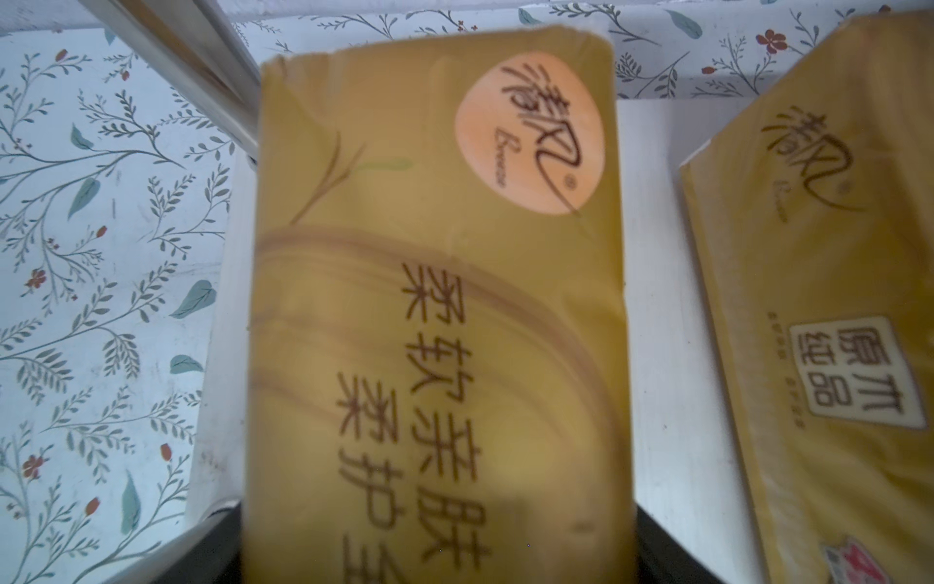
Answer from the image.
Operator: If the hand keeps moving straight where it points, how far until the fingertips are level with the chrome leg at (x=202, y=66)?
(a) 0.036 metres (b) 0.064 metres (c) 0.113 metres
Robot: b
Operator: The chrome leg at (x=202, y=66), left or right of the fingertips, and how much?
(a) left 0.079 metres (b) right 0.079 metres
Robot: a
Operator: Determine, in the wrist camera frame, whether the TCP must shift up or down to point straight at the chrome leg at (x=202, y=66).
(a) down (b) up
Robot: b
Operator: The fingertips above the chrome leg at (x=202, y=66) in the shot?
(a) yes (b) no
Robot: b
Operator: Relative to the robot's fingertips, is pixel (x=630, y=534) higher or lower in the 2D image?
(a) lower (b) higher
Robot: a
